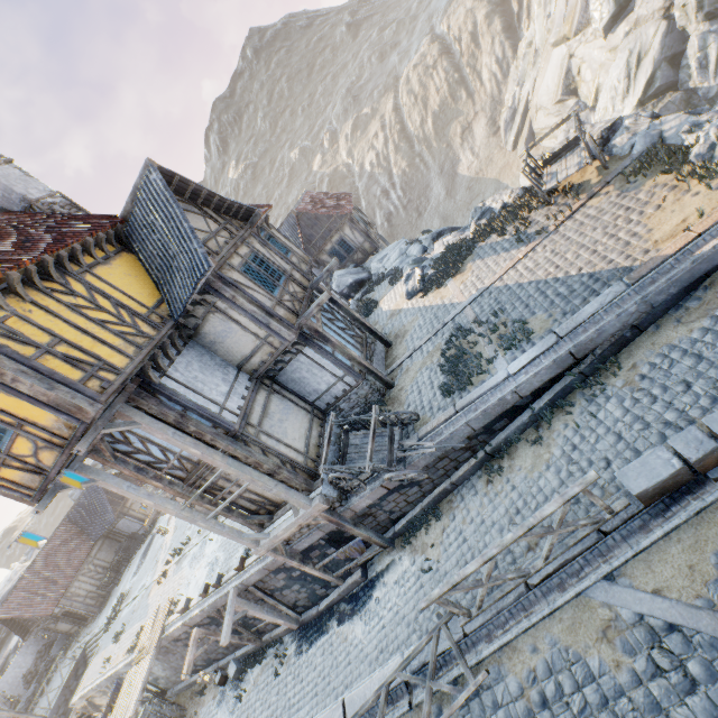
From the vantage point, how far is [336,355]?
12.4 meters

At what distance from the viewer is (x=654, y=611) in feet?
15.1

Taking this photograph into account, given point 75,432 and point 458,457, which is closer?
point 75,432

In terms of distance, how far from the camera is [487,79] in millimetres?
41469

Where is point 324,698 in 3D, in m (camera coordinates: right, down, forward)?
(-1.10, 10.88, 11.51)

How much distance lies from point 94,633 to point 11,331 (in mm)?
29394

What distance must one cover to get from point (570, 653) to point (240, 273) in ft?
36.7

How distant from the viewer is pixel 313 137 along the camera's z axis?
75562mm

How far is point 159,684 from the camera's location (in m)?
18.7

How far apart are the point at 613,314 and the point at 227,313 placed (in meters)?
9.73

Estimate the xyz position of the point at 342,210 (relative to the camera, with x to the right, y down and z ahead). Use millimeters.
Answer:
(-1108, -10125, 24453)

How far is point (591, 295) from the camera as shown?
27.3 ft

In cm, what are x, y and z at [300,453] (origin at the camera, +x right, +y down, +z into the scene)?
(-185, 298, 1127)

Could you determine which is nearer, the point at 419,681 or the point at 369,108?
the point at 419,681

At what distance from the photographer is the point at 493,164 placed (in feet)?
127

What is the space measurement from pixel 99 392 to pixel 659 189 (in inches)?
532

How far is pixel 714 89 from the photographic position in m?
19.7

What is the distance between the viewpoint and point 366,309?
771 inches

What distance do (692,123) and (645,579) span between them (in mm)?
10439

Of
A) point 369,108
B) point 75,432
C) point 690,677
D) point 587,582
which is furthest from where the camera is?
point 369,108

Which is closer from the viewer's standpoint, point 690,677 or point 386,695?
point 690,677

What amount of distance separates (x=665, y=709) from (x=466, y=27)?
63.1 m

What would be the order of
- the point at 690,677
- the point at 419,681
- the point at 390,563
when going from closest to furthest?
the point at 690,677, the point at 419,681, the point at 390,563
